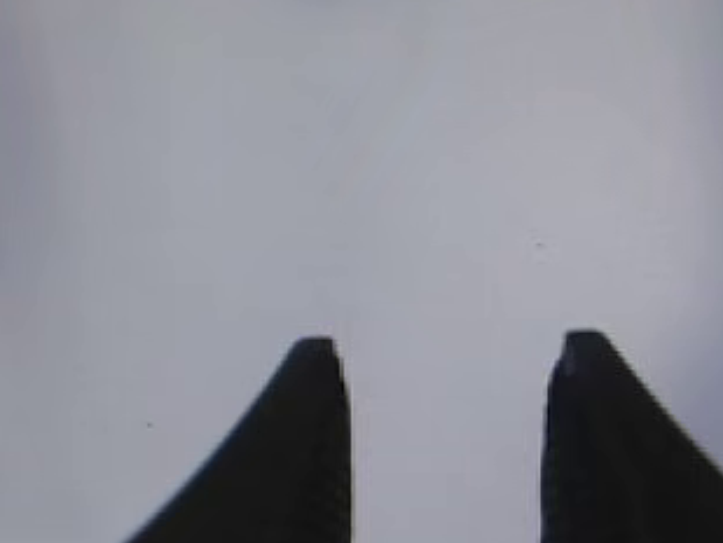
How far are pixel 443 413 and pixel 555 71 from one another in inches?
3.91

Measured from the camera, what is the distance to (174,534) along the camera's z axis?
85mm

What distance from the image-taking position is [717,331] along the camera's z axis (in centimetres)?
29.3

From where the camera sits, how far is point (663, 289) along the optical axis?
291 mm

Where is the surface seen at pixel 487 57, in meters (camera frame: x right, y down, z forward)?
(0.031, -0.052, 0.277)

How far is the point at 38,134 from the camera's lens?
1.014 feet

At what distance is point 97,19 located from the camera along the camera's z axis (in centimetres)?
29.3

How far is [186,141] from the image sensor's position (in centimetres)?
30.2

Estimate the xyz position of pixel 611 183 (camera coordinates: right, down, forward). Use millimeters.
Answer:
(63, -22, 283)

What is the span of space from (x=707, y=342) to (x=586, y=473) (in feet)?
0.688

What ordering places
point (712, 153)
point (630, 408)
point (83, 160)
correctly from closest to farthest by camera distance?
point (630, 408), point (712, 153), point (83, 160)

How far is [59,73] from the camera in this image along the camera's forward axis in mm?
301

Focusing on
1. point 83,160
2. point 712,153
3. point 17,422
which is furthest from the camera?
point 17,422

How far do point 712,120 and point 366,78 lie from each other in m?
0.086

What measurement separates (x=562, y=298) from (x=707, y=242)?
0.131ft

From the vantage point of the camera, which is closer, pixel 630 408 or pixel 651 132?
pixel 630 408

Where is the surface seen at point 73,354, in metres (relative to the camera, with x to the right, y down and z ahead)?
(-0.079, 0.022, 0.333)

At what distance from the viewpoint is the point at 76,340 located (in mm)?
331

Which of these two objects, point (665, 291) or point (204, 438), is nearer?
point (665, 291)

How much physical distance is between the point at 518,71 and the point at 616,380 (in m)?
0.181

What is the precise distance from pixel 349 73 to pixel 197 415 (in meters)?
0.108

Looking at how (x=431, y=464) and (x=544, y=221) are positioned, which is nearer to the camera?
(x=544, y=221)

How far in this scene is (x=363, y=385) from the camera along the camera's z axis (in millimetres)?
318
